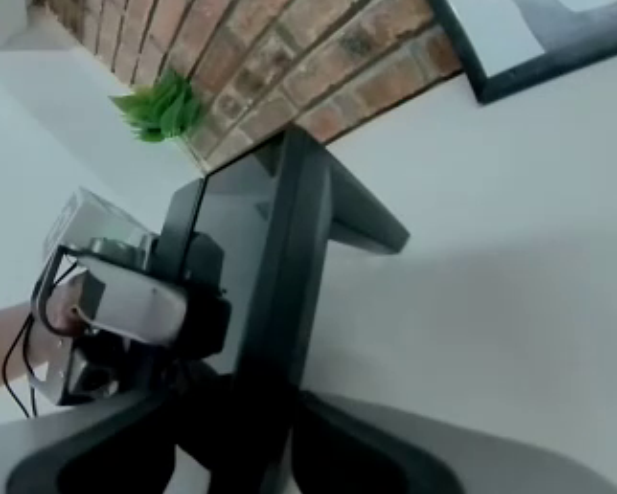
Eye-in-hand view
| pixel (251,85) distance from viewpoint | 16.1 in |
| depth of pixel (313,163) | 4.6 in |
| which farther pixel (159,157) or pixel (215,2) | pixel (159,157) |
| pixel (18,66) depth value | 14.0 in |
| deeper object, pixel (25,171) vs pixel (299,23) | pixel (25,171) |
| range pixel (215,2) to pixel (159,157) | 13.4 in |
